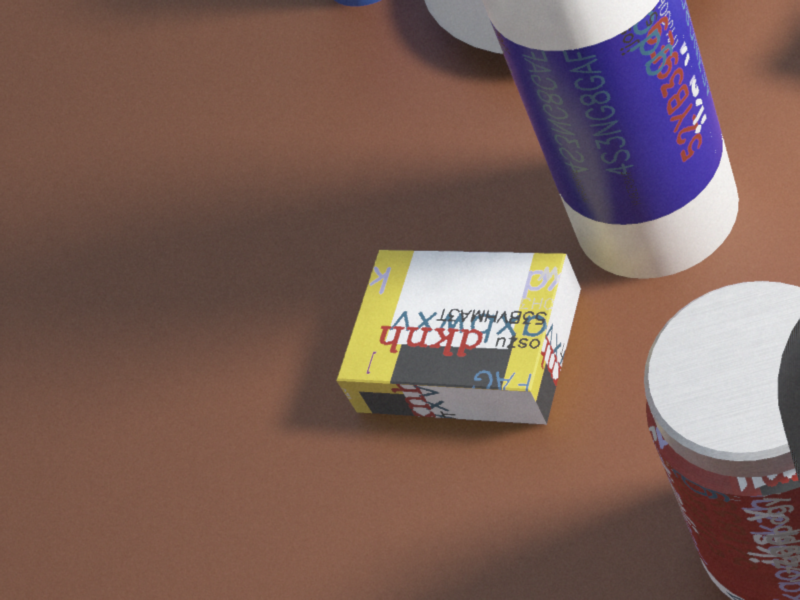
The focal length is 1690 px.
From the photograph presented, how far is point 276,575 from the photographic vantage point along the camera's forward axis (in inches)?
28.76

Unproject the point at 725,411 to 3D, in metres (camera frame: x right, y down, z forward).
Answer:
(0.109, 0.037, 0.563)

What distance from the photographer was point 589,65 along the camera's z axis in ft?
2.135

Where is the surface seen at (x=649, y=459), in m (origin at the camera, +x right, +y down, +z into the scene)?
(0.104, 0.067, 0.704)

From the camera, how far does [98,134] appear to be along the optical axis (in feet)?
3.081

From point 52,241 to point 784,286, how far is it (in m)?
0.450

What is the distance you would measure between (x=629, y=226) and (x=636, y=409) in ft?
0.260

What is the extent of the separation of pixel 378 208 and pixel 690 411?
30.3cm

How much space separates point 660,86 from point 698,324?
125 mm

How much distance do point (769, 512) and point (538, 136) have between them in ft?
0.696

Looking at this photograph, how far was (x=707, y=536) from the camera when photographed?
0.610m

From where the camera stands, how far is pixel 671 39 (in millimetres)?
661

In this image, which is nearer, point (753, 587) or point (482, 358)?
point (753, 587)

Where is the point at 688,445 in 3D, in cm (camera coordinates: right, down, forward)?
(9.6, 4.8, 56.1)

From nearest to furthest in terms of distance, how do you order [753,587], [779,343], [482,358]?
[779,343], [753,587], [482,358]

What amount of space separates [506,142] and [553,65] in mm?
181

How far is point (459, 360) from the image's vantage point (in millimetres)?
730

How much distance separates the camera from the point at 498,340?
72.9cm

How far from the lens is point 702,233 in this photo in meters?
0.742

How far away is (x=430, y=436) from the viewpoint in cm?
74.7

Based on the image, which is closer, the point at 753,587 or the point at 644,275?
the point at 753,587

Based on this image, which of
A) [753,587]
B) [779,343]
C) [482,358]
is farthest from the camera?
[482,358]

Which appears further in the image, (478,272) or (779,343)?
(478,272)
